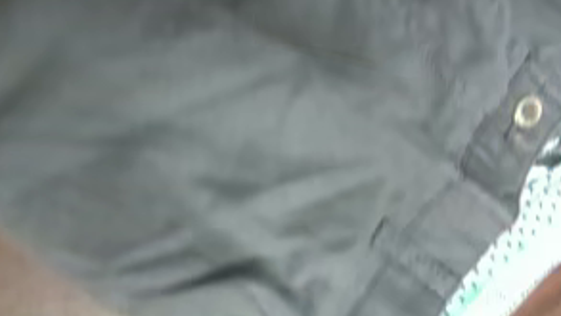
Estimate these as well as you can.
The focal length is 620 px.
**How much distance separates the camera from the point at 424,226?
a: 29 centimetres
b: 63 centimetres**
a: 29 centimetres

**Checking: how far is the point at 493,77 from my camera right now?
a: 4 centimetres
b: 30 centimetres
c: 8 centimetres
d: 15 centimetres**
b: 30 centimetres

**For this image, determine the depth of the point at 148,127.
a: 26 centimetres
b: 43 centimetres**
a: 26 centimetres

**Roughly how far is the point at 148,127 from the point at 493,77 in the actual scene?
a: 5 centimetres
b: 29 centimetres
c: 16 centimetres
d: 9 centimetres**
c: 16 centimetres

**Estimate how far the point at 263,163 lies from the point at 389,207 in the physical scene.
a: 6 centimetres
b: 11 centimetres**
a: 6 centimetres

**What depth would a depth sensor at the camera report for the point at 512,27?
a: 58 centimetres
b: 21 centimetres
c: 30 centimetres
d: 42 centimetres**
c: 30 centimetres

